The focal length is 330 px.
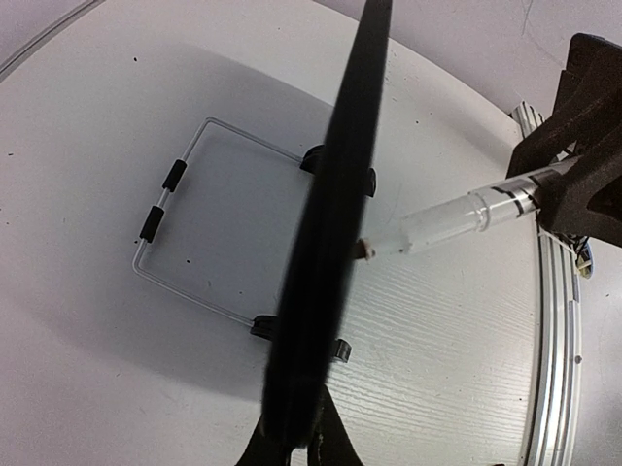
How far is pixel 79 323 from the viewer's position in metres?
0.191

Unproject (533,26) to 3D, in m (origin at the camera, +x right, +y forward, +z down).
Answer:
(0.390, 0.394, -0.340)

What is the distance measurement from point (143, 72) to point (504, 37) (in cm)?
55.9

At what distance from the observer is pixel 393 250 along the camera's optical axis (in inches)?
2.52

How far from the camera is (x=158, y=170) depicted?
260 mm

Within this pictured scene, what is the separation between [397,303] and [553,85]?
0.549m

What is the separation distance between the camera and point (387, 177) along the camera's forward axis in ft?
1.103

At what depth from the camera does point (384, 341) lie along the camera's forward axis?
259 mm

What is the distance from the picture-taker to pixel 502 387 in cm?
27.4

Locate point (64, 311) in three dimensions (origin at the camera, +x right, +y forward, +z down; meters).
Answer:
(-0.171, 0.190, 0.060)

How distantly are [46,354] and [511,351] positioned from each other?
43.2 centimetres

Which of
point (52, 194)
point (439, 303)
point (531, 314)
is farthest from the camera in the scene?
point (531, 314)

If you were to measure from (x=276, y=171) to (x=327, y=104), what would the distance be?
0.389 feet

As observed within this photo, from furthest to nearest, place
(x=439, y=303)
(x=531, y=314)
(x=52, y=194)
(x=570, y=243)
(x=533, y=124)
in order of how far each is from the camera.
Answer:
(x=533, y=124)
(x=570, y=243)
(x=531, y=314)
(x=439, y=303)
(x=52, y=194)

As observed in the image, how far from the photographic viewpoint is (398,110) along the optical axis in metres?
0.396

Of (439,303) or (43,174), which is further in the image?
(439,303)

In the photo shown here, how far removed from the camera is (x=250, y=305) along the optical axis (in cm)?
23.8

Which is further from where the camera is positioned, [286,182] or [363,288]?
[286,182]

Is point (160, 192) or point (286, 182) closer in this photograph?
point (160, 192)

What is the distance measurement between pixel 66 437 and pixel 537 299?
1.645 ft

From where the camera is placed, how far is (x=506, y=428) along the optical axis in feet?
0.839

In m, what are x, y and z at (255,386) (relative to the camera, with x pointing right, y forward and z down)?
(-0.034, 0.214, 0.113)

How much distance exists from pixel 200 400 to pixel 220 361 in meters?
0.032
